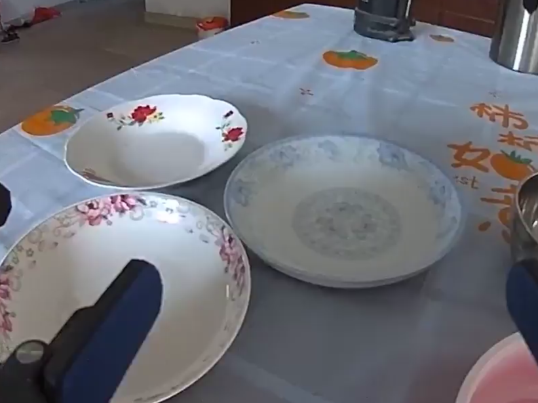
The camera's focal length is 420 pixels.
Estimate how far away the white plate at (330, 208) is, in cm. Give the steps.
True span: about 17.0 cm
Opposite edges: (225, 211), (461, 211)
Apparent span = 461 - 225 = 236 px
Distance from the camera = focal length * true span / apparent span = 420 * 17.0 / 236 = 30.3 cm
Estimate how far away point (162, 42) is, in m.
3.366
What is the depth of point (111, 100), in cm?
48.4
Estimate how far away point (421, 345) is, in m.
0.220
